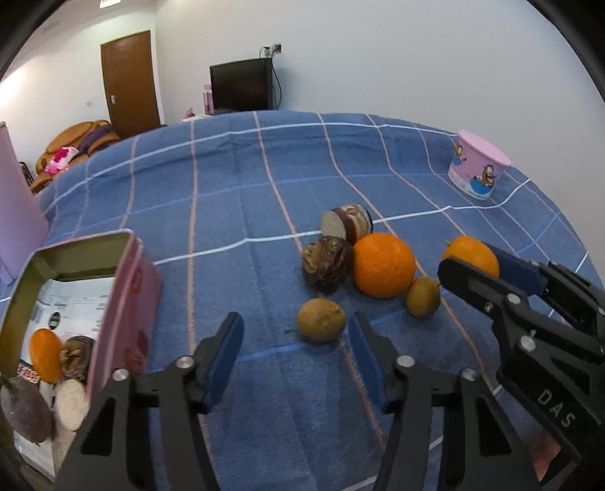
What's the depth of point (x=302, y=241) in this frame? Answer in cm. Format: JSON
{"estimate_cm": 18.9}
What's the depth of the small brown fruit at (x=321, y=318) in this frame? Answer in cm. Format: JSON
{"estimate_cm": 12.0}
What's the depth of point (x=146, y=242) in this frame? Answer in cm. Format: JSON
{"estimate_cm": 18.4}
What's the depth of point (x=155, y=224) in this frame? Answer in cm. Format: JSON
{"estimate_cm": 20.1}
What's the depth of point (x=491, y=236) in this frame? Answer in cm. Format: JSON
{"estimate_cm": 21.1}
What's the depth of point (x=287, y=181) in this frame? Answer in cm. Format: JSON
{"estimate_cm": 25.5}
